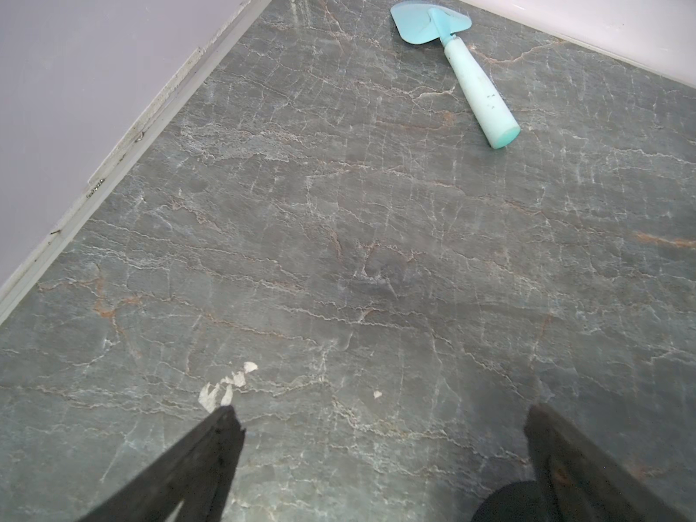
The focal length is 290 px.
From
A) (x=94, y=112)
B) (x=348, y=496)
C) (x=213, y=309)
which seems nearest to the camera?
(x=348, y=496)

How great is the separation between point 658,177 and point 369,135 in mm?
266

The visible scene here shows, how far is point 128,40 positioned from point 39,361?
9.78 inches

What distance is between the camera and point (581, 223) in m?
0.227

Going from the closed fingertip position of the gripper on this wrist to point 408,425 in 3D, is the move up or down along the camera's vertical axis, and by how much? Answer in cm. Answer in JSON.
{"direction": "down", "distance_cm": 5.0}

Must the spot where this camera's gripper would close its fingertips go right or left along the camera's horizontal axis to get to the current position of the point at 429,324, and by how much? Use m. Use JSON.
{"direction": "right", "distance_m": 0.050}

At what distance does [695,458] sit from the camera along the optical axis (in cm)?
17.3

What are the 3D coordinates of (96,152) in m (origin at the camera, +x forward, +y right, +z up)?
(0.286, -0.223, 0.092)

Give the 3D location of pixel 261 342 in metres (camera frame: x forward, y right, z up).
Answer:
(0.209, -0.058, -0.052)

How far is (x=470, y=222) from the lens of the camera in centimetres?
23.1

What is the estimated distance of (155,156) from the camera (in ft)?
0.850

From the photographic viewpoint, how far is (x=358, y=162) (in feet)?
0.827

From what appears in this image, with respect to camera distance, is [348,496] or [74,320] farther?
[74,320]

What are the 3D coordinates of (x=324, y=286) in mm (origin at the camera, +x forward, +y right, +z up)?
(220, -16, -17)

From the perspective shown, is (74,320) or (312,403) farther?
(74,320)

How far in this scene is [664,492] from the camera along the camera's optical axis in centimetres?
16.9

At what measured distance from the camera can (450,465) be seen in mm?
181

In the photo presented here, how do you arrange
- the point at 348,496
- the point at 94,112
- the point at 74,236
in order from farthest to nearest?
the point at 94,112 → the point at 74,236 → the point at 348,496

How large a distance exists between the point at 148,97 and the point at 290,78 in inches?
5.51

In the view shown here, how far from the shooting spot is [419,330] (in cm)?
20.6

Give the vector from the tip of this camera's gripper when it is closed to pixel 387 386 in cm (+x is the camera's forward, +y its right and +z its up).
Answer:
(10.1, 1.7, -2.9)

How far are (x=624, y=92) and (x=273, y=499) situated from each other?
1.468 feet

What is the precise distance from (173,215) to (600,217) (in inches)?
13.74

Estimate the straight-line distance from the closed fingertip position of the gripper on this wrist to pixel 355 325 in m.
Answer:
0.115

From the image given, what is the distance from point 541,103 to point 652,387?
244 mm

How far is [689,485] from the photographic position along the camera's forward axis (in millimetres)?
169

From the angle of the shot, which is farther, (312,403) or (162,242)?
(162,242)
